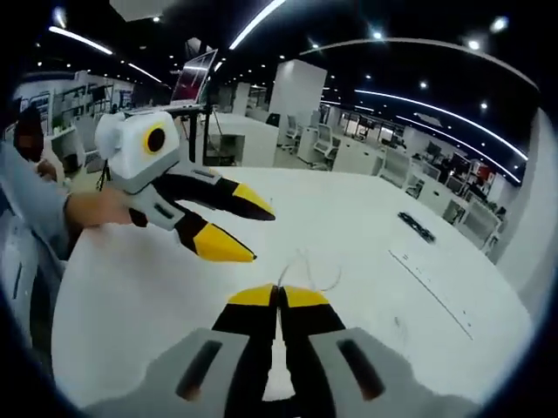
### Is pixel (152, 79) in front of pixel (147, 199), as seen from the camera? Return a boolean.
False

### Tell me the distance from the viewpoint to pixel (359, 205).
0.50 m

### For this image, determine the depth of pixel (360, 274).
0.25 m

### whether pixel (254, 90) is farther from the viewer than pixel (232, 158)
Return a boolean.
True

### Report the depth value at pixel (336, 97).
4.77 m

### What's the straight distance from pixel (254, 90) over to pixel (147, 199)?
5.90 m

